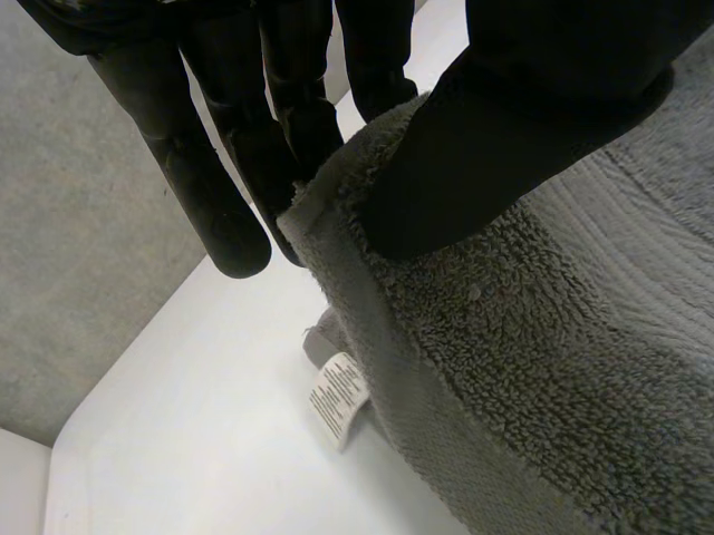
> In this picture, how far from the camera is the surface at (x=328, y=501)?
1: 22.2 cm 2: 9.7 cm 3: 14.7 cm
1
> In this picture, how far from the camera is the surface at (x=42, y=101)?
1: 84.5 cm 2: 51.5 cm
2
> In this picture, how far from the camera is the surface at (x=140, y=386)?
1: 33.7 cm 2: 49.3 cm 3: 23.0 cm 4: 72.1 cm
2
> In this picture, how far from the camera is the surface at (x=37, y=219)?
1: 53.2 cm 2: 339.1 cm 3: 98.7 cm 4: 182.9 cm
1
> In this picture, how far from the camera is the surface at (x=355, y=516)?
1: 14.3 cm 2: 20.6 cm
2
> In this picture, how far from the camera is the surface at (x=61, y=278)?
1: 25.7 cm 2: 55.8 cm
2
> Please tell me the depth of the surface at (x=38, y=128) as seen from the camera.
1: 51.7 cm 2: 24.9 cm 3: 12.0 cm 4: 107.1 cm
1
> How far from the surface at (x=37, y=219) is the surface at (x=61, y=278)?
1: 7.8 cm 2: 3.8 cm
1
